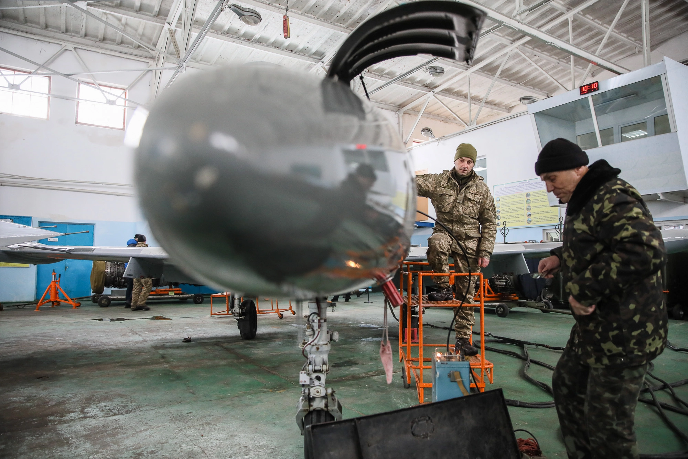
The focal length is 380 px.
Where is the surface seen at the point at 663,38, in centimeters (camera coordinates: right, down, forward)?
(835, -498, 985)

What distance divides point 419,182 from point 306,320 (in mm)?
1960

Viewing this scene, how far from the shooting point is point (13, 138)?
35.7 feet

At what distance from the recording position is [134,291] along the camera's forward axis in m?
9.83

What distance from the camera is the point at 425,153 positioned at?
13.9 metres

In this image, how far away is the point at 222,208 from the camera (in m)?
0.58

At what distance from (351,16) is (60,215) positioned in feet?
33.7

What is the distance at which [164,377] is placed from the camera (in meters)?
3.75

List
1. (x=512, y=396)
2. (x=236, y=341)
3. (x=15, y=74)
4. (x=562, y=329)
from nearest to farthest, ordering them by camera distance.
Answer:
(x=512, y=396) < (x=236, y=341) < (x=562, y=329) < (x=15, y=74)

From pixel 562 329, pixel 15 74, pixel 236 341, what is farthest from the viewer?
pixel 15 74

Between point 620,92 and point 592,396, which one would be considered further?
point 620,92

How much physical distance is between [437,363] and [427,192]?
1.80 meters

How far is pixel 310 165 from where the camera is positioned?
593 mm

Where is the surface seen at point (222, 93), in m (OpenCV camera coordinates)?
(-0.20, -0.23, 0.63)

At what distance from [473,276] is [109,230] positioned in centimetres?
1220

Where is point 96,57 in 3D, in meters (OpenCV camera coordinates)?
(-7.69, -5.35, 11.71)

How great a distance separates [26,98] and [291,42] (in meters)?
8.03

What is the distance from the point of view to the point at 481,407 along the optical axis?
1.79 meters

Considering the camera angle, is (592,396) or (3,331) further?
(3,331)

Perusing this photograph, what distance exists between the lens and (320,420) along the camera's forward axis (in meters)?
1.82

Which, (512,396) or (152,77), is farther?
(152,77)

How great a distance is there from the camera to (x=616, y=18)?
7.34 m

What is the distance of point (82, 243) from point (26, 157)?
2.88 metres
